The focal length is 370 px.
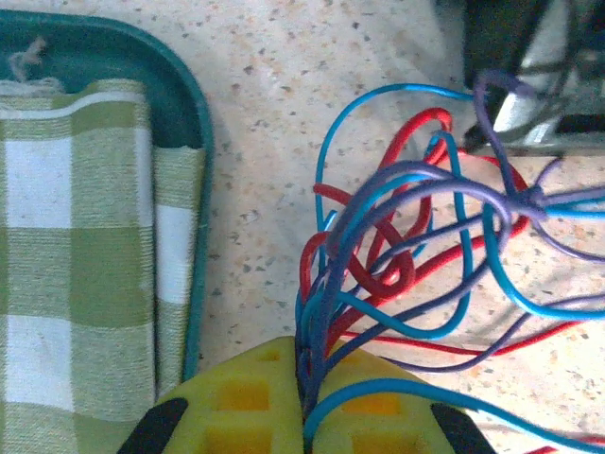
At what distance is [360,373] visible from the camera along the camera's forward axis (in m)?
0.07

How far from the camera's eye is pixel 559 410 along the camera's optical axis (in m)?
0.11

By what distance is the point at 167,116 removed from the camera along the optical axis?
11.0 cm

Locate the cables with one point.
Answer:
(406,256)

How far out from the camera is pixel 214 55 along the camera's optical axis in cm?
11.6

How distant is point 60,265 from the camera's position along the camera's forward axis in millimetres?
98

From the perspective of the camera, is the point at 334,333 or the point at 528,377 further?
the point at 528,377

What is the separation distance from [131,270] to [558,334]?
12.7 cm

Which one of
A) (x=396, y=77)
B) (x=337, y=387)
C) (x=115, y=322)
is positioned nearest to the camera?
(x=337, y=387)

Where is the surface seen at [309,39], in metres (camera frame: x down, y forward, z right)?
(-0.059, 0.116, 0.002)

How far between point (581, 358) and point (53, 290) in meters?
0.16

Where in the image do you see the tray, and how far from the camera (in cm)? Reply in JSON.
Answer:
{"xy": [197, 142], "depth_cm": 10.5}

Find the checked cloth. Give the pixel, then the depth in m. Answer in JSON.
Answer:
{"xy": [77, 237], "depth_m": 0.097}

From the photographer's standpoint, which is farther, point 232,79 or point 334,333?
point 232,79

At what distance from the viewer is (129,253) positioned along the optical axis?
3.69 inches

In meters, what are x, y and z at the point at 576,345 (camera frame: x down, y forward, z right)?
(0.037, 0.114, 0.086)

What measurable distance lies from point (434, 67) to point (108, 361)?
0.13 m

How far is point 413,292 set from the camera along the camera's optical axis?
0.11m

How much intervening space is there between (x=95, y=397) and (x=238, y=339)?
0.135 feet

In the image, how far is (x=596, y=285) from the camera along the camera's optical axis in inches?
4.49
